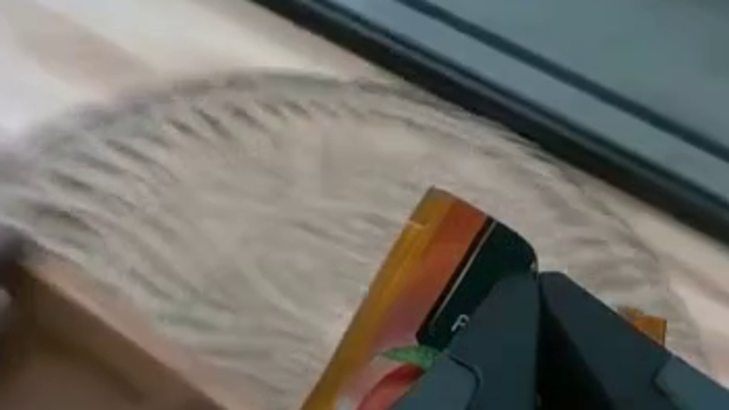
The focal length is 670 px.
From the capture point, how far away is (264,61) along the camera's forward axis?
17.28 inches

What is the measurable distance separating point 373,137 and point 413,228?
299mm

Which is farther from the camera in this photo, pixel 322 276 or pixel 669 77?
pixel 669 77

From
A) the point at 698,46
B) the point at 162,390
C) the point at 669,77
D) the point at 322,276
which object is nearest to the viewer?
the point at 162,390

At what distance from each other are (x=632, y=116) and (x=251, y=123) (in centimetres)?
177.5

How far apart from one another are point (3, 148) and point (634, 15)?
2.363 metres

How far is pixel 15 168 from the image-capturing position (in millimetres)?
351

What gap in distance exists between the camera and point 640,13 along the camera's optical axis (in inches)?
91.70

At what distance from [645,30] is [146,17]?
2188 mm

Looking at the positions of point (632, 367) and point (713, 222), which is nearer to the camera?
point (632, 367)

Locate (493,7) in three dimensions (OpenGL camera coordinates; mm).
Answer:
(434, 662, -2193)

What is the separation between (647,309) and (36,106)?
344 millimetres

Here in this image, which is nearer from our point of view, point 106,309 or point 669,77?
point 106,309

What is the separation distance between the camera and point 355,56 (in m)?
0.457

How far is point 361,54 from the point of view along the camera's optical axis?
45.5 cm

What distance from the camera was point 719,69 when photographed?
2.164 meters

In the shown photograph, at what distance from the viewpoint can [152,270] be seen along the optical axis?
0.324m

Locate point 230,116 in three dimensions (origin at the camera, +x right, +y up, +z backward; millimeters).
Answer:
(-74, 50, -397)

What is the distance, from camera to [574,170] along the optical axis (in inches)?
16.29

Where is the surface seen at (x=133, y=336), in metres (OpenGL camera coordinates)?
(-0.078, -0.045, -0.247)

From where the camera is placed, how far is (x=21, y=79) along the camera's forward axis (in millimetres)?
397

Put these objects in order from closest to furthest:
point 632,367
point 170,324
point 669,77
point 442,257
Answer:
point 632,367 < point 442,257 < point 170,324 < point 669,77

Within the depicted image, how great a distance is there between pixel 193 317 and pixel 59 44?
0.209 m
